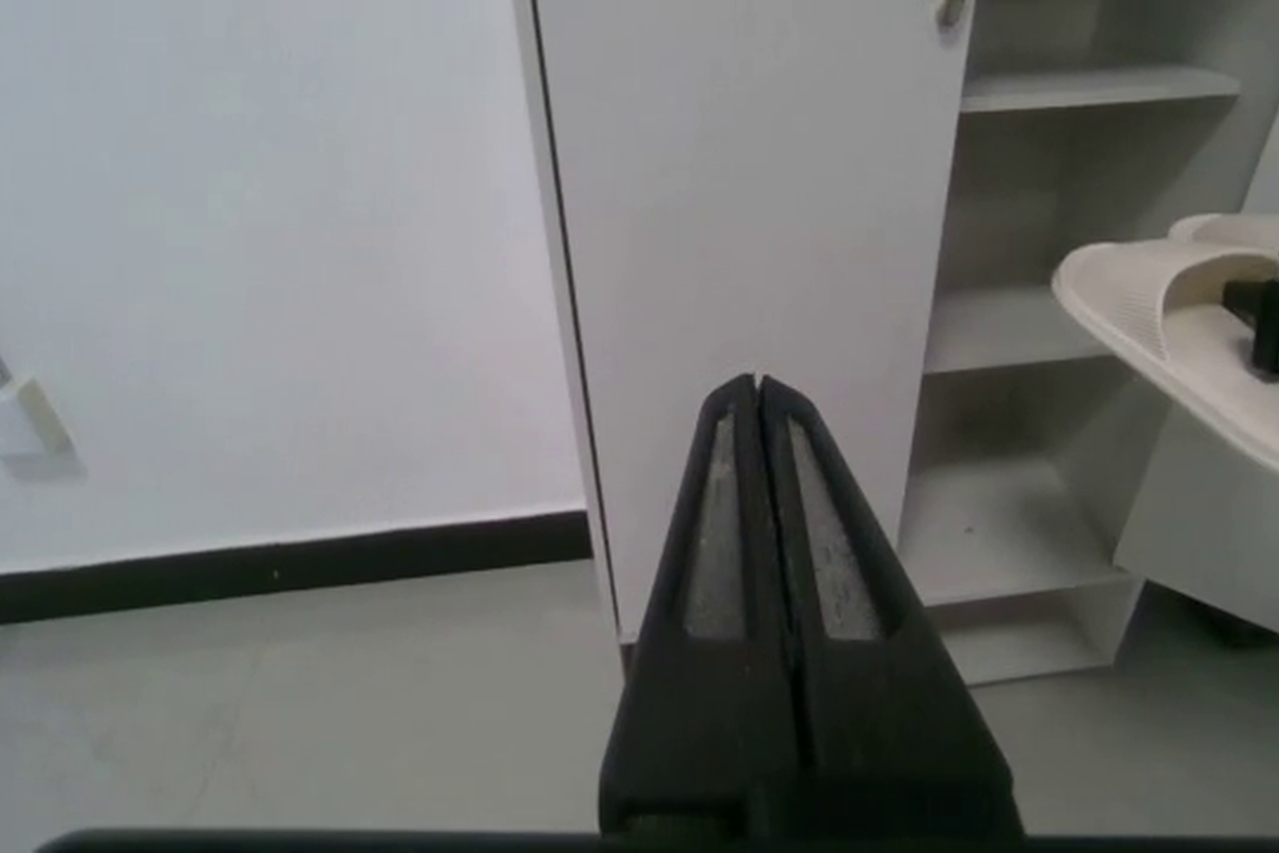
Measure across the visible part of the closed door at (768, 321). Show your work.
Real span ≈ 21.6 cm
Edge pixels: (576, 321), (929, 321)
Span in pixels = 929 − 576 = 353 px
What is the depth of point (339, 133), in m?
0.601
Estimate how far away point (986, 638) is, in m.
0.733
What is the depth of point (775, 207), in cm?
42.7
